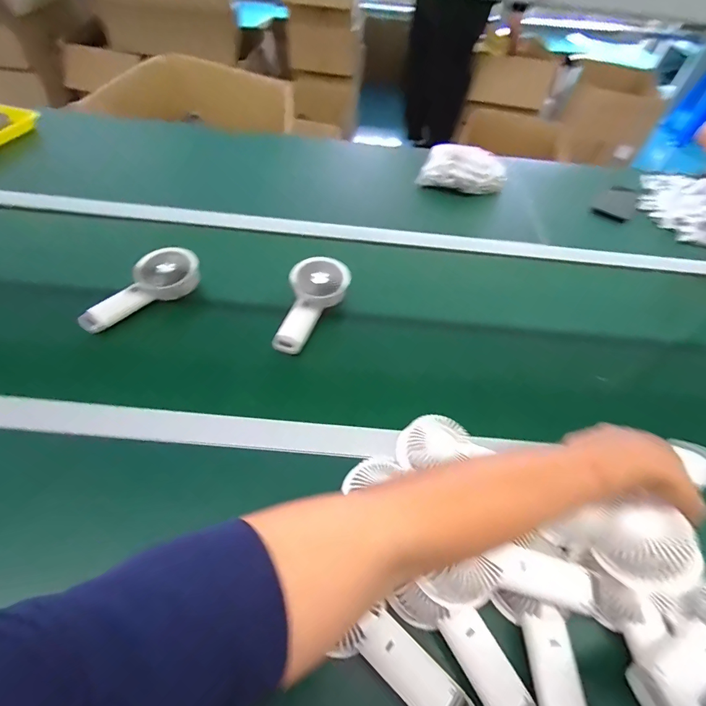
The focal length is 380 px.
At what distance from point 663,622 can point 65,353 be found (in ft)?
4.56

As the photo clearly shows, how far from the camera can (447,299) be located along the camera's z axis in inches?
26.74

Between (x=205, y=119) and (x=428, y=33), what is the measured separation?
115.0 centimetres

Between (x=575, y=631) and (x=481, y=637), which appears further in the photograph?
(x=575, y=631)

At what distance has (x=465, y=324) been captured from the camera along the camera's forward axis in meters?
0.68

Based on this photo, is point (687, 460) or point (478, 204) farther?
point (478, 204)

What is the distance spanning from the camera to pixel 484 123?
177.9 centimetres

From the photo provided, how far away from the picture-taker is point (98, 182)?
3.714ft

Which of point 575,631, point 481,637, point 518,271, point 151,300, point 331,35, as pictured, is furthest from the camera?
point 331,35

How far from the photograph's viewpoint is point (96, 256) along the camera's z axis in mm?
986

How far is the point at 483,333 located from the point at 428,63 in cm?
176.0

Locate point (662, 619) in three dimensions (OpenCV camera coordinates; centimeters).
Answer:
(29.9, 25.8, 37.2)

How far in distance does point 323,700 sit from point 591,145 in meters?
2.37

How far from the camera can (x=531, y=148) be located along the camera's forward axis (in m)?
1.86

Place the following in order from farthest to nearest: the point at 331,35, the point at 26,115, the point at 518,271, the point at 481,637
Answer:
the point at 331,35, the point at 26,115, the point at 518,271, the point at 481,637

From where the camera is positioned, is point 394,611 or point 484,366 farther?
point 484,366

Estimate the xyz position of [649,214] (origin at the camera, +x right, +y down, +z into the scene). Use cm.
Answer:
(66.8, -31.3, 86.8)

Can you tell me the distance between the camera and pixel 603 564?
15.23 inches

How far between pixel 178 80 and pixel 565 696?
1.52 metres

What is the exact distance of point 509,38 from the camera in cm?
190.1

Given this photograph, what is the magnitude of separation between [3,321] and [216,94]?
2.951ft

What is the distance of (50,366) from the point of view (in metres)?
1.14

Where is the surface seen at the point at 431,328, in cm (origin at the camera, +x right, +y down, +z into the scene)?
(14.1, -4.4, 68.7)
